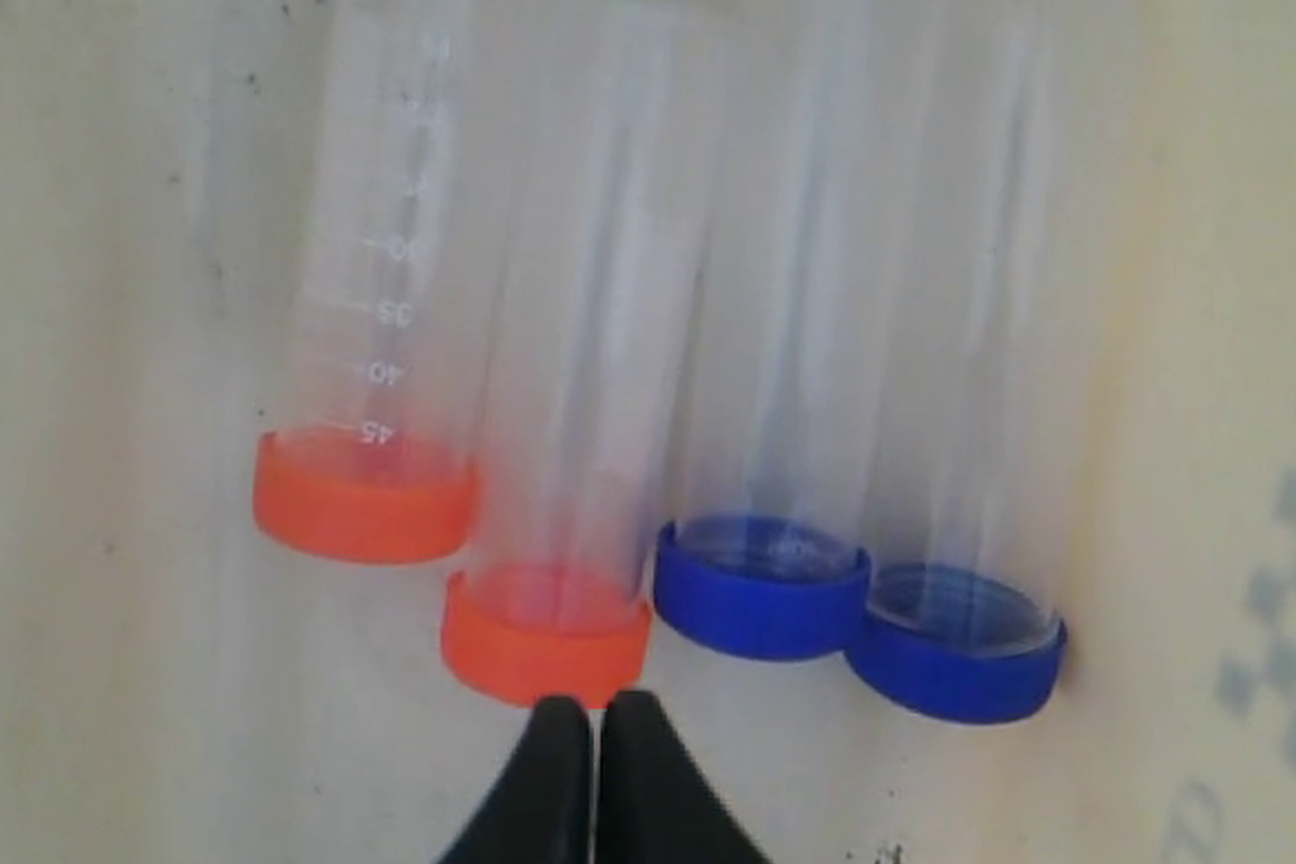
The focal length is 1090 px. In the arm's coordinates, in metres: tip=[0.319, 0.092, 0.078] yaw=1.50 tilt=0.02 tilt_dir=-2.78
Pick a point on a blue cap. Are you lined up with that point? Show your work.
Blue cap: pixel (763, 588)
Going straight down, the gripper lands at: (599, 538)
Gap right in the image ≈ 0.024 m
Gap up in the image ≈ 0.003 m
Image right, in the arm's axes = (cos(yaw), sin(yaw)) = (cos(1.50), sin(1.50)) = (0.071, 0.997)
Image up, in the arm's axes = (-sin(yaw), cos(yaw)) = (-0.997, 0.071)
Move = gap right × image right + gap up × image up = 0.024 × (0.071, 0.997) + 0.003 × (-0.997, 0.071) = (-0.001, 0.024) m
New position = tip + move = (0.319, 0.092) + (-0.001, 0.024) = (0.318, 0.116) m
Distance to move = √((-0.001)² + 0.024²) = 0.024 m
Lined up (within 0.02 m)? 0.024 ≥ 0.02, so no
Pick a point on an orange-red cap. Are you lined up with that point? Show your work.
Orange-red cap: pixel (337, 497)
Going straight down, the gripper lands at: (599, 538)
Gap right in the image ≈ -0.038 m
Gap up in the image ≈ 0.015 m
Image right, in the arm's axes = (cos(yaw), sin(yaw)) = (cos(1.50), sin(1.50)) = (0.071, 0.997)
Image up, in the arm's axes = (-sin(yaw), cos(yaw)) = (-0.997, 0.071)
Move = gap right × image right + gap up × image up = -0.038 × (0.071, 0.997) + 0.015 × (-0.997, 0.071) = (-0.018, -0.037) m
New position = tip + move = (0.319, 0.092) + (-0.018, -0.037) = (0.301, 0.055) m
Distance to move = √((-0.018)² + (-0.037)²) = 0.041 m
Lined up (within 0.02 m)? 0.041 ≥ 0.02, so no
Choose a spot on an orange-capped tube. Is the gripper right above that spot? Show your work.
Orange-capped tube: pixel (546, 614)
Going straight down, the gripper lands at: (599, 538)
Gap right in the image ≈ -0.009 m
Gap up in the image ≈ -0.005 m
Image right, in the arm's axes = (cos(yaw), sin(yaw)) = (cos(1.50), sin(1.50)) = (0.071, 0.997)
Image up, in the arm's axes = (-sin(yaw), cos(yaw)) = (-0.997, 0.071)
Move = gap right × image right + gap up × image up = -0.009 × (0.071, 0.997) + (-0.005) × (-0.997, 0.071) = (0.004, -0.009) m
New position = tip + move = (0.319, 0.092) + (0.004, -0.009) = (0.323, 0.083) m
Distance to move = √(0.004² + (-0.009)²) = 0.010 m
Lined up (within 0.02 m)? 0.010 < 0.02, so yes
